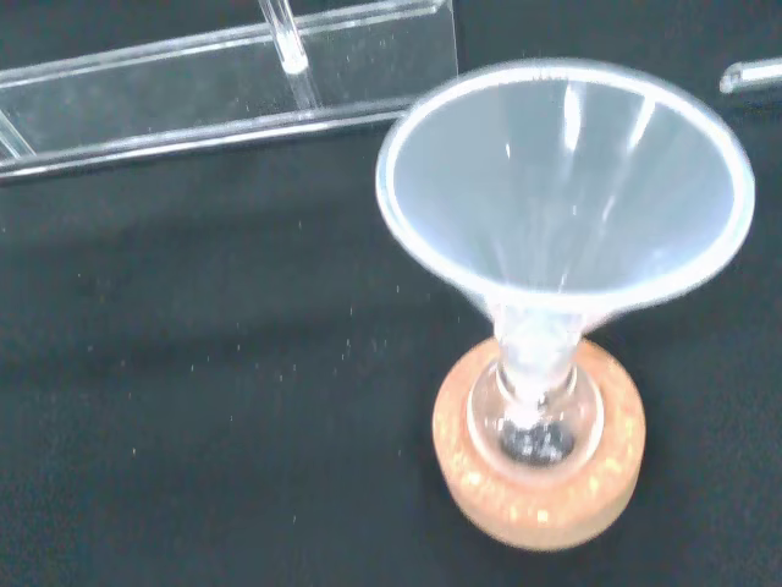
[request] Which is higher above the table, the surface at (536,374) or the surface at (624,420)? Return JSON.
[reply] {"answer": "surface at (536,374)"}
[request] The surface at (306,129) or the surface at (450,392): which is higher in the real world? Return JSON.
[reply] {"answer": "surface at (450,392)"}
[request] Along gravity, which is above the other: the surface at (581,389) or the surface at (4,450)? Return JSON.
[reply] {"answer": "surface at (581,389)"}
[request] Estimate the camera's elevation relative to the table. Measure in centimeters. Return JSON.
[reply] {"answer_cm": 29.7}
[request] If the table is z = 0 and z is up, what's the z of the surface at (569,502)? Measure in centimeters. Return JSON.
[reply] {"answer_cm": 2.7}
